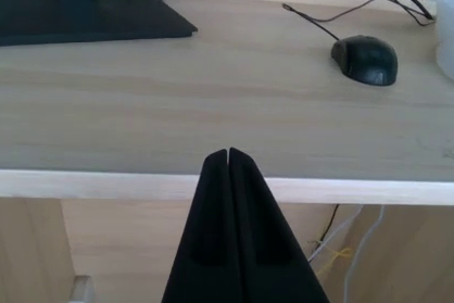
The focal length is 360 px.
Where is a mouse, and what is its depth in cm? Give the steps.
Pixel: (363, 54)
Opposite edges: (335, 60), (396, 60)
Size in pixels = 396 - 335 = 61 px
Real size ≈ 5.6 cm
Distance = focal length * real size / size in pixels = 360 * 5.6 / 61 = 33.0 cm
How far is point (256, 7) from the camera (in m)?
0.525
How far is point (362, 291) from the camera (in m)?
0.860
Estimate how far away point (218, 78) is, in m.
0.310
